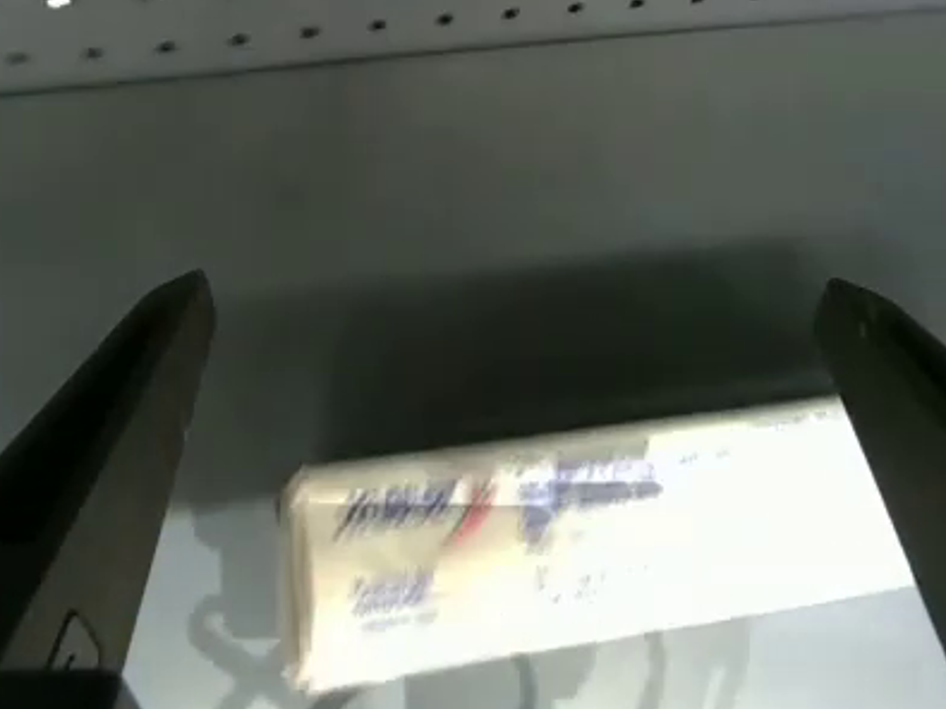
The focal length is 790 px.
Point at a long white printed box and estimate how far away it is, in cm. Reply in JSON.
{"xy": [480, 552], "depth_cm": 17.1}
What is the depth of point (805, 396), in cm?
25.1
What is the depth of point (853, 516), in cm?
17.6
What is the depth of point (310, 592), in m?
0.168
